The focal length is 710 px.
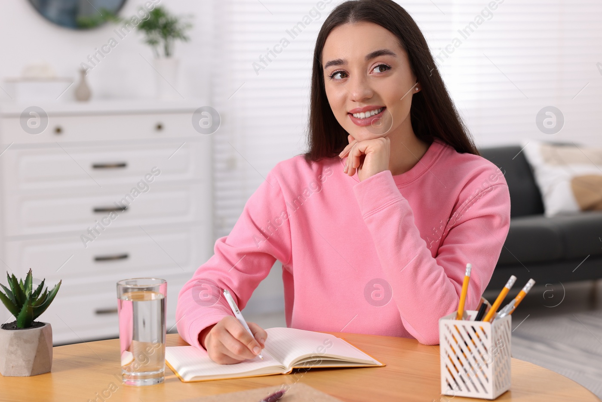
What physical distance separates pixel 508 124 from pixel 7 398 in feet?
14.3

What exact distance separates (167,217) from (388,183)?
2348 mm

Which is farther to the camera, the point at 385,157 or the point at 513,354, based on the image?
the point at 513,354

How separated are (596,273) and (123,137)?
2.77 m

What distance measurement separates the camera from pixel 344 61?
1539 mm

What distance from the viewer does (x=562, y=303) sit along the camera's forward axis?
14.0ft

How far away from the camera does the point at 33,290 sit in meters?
1.29

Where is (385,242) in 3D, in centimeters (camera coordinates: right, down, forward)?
(16, 8, 132)

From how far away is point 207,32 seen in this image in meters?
4.12

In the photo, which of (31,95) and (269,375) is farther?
(31,95)

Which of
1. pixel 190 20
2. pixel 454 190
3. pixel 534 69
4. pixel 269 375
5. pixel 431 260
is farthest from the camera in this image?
pixel 534 69

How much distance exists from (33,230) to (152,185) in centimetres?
60

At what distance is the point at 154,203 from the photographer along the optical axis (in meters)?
3.51

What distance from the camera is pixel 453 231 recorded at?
58.9 inches

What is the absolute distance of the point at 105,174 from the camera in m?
3.39

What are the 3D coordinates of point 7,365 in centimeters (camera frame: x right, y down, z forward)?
(-47, 26, 112)

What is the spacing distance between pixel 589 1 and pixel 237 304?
4.49 metres

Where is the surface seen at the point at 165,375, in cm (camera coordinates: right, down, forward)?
(-21, 27, 111)

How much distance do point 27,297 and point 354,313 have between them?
0.67 meters

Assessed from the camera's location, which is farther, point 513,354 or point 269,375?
point 513,354

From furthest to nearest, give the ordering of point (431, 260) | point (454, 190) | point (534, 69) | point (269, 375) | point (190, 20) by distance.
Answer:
1. point (534, 69)
2. point (190, 20)
3. point (454, 190)
4. point (431, 260)
5. point (269, 375)

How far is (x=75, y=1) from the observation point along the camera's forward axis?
3.72 m

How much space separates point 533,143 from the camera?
183 inches
